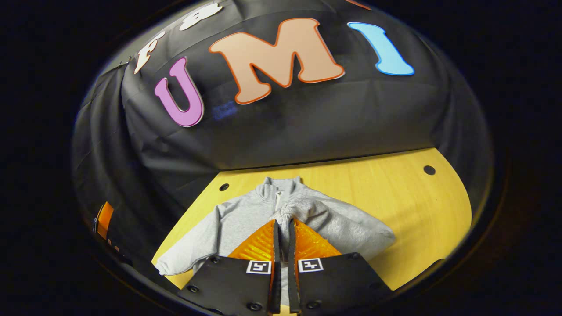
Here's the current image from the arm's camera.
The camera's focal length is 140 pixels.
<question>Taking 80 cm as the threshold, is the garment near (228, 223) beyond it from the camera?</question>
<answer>no</answer>
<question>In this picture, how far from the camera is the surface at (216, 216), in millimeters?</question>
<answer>411 mm</answer>
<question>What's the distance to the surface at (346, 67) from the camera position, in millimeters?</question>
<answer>309 mm</answer>
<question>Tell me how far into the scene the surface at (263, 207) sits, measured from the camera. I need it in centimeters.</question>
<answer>43.9 cm</answer>
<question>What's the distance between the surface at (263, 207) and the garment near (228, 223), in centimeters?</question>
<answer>13.6 cm</answer>
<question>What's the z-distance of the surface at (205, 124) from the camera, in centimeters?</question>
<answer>51.9 cm</answer>
